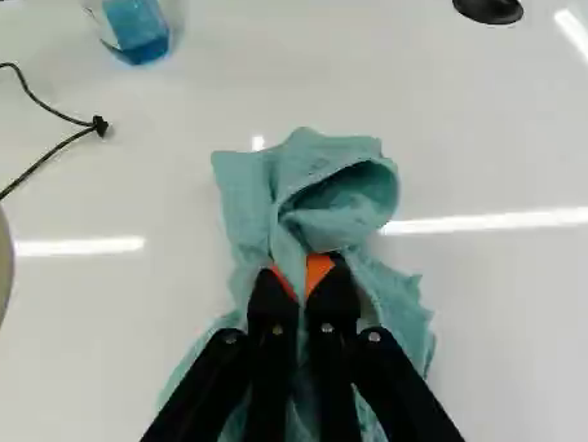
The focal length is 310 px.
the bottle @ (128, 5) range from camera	29.1 centimetres
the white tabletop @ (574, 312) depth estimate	21.0 centimetres
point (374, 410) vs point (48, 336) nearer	Point (374, 410)
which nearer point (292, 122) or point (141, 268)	Point (141, 268)
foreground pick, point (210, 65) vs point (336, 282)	Point (336, 282)
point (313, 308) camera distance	13.9 centimetres
